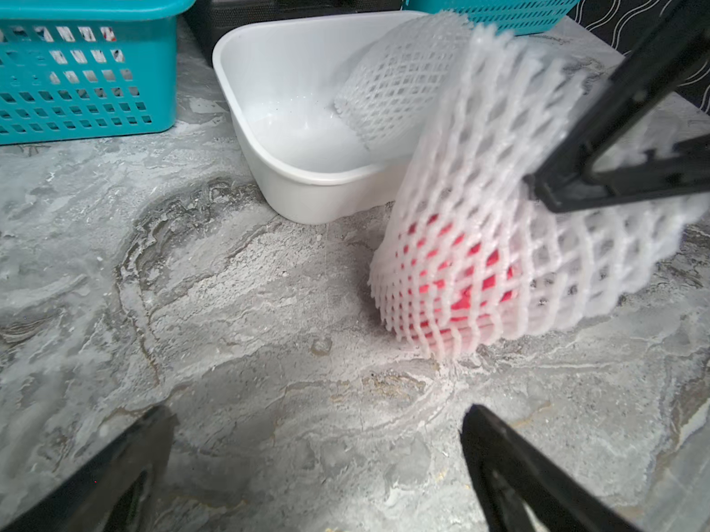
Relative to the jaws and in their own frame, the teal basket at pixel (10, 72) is 0.190 m left, 0.098 m up and 0.149 m forward.
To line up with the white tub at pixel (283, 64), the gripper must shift left.
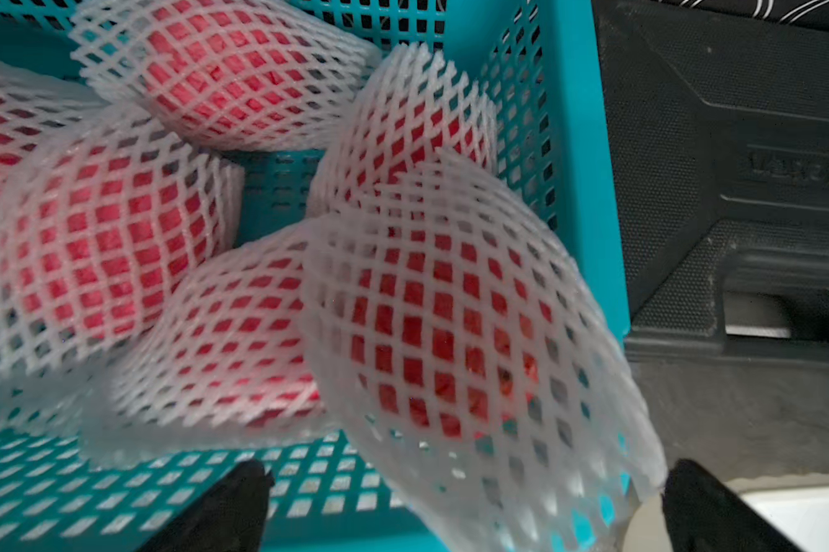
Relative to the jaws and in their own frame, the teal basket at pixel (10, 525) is 0.137 m left, 0.036 m down and 0.014 m forward.
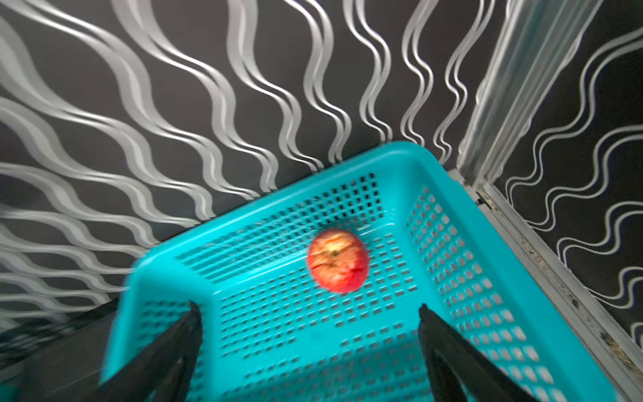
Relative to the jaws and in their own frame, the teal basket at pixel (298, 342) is 0.017 m left, 0.173 m down and 0.103 m forward.
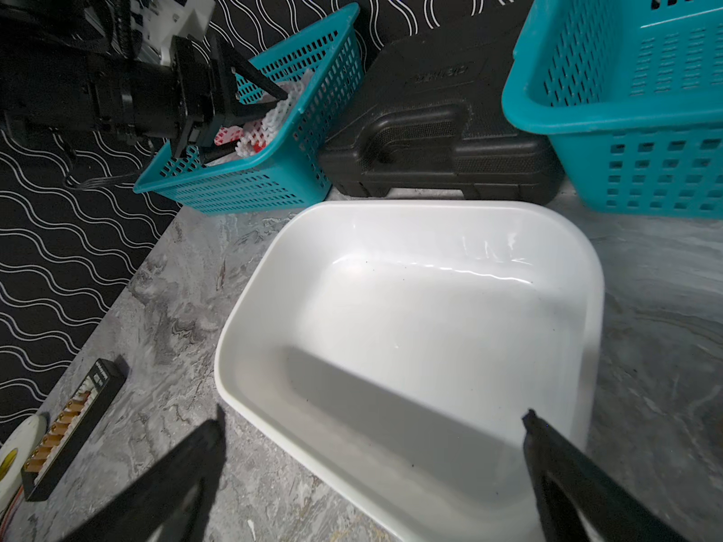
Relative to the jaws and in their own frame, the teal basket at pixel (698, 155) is 0.145 m right, 0.068 m up and 0.083 m forward.
